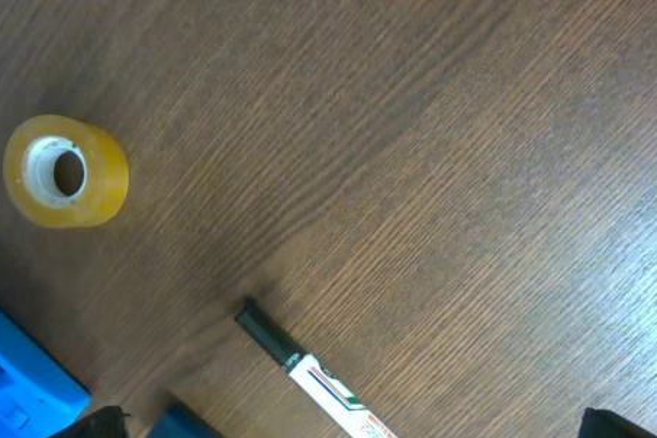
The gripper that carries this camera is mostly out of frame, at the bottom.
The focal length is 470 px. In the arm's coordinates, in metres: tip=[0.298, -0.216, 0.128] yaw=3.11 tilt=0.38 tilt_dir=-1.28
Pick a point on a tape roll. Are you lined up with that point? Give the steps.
Tape roll: at (51, 137)
Going straight down, the gripper lands at: (394, 310)
Offset right in the image ≈ -0.167 m
Offset up in the image ≈ 0.083 m
Image right, in the arm's axes = (cos(yaw), sin(yaw)) = (cos(3.11), sin(3.11)) = (-1.000, 0.032)
Image up, in the arm's axes = (-sin(yaw), cos(yaw)) = (-0.032, -1.000)
Move = offset right × image right + offset up × image up = -0.167 × (-1.000, 0.032) + 0.083 × (-0.032, -1.000) = (0.164, -0.088) m
Goal = tip + move = (0.298, -0.216) + (0.164, -0.088) = (0.462, -0.304) m
Distance to move = √(0.164² + (-0.088)²) = 0.186 m
Lined up (within 0.02 m)? 0.186 ≥ 0.02, so no
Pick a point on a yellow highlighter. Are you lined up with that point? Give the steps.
Yellow highlighter: at (183, 437)
Going straight down, the gripper lands at: (394, 310)
Offset right in the image ≈ -0.103 m
Offset up in the image ≈ -0.065 m
Image right, in the arm's axes = (cos(yaw), sin(yaw)) = (cos(3.11), sin(3.11)) = (-1.000, 0.032)
Image up, in the arm's axes = (-sin(yaw), cos(yaw)) = (-0.032, -1.000)
Move = offset right × image right + offset up × image up = -0.103 × (-1.000, 0.032) + (-0.065) × (-0.032, -1.000) = (0.105, 0.062) m
Goal = tip + move = (0.298, -0.216) + (0.105, 0.062) = (0.403, -0.154) m
Distance to move = √(0.105² + 0.062²) = 0.122 m
Lined up (within 0.02 m)? 0.122 ≥ 0.02, so no
